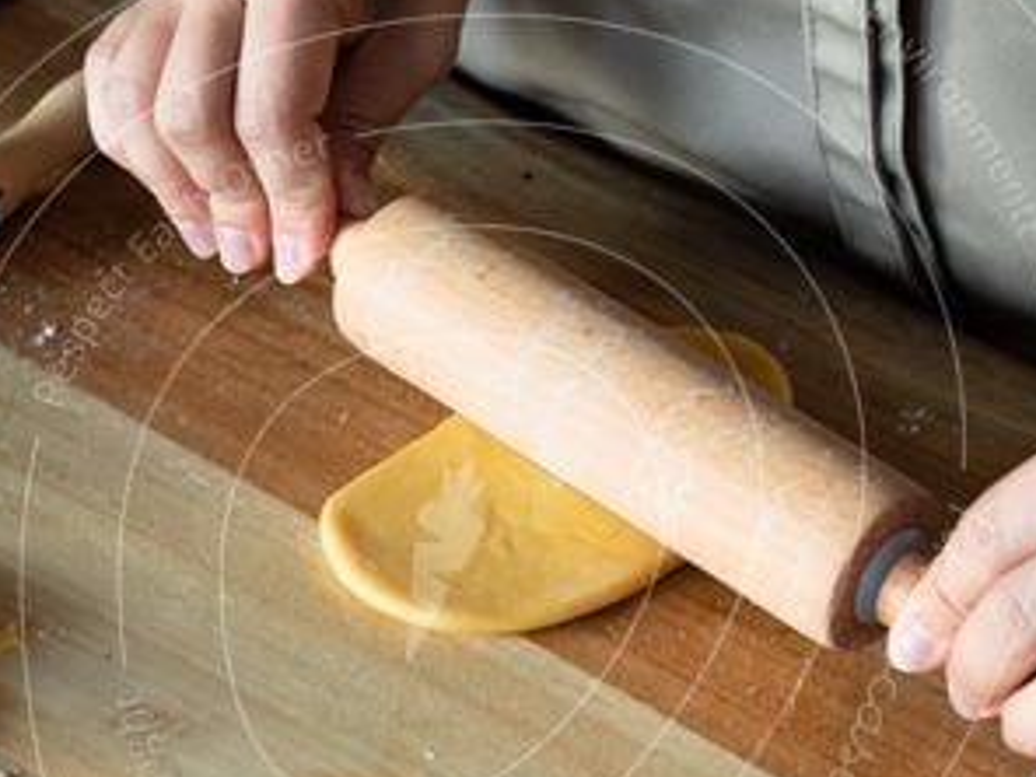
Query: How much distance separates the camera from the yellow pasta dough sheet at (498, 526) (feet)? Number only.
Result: 4.5
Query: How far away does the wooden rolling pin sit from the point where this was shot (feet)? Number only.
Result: 4.3
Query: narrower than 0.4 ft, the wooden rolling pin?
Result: Yep
